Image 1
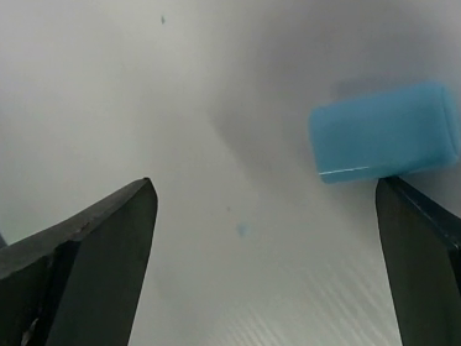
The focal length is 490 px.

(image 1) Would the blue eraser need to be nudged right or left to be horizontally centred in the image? left
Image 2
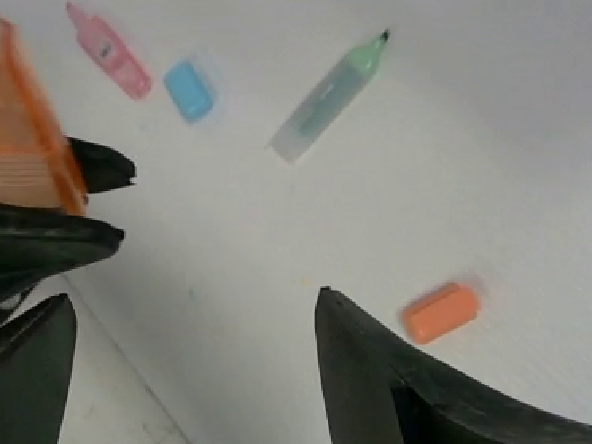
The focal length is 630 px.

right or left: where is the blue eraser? left
